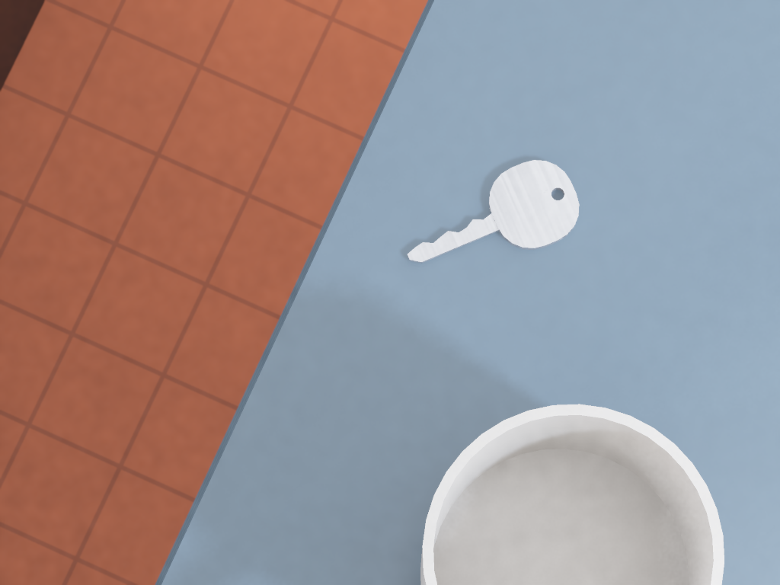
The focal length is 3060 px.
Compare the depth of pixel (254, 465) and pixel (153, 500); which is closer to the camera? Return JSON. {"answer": "pixel (254, 465)"}
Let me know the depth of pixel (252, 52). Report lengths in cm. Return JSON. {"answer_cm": 169.2}
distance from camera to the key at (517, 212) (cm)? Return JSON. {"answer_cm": 93.5}
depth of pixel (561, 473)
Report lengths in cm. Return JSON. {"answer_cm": 91.9}
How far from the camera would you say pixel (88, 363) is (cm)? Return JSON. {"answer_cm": 166.1}
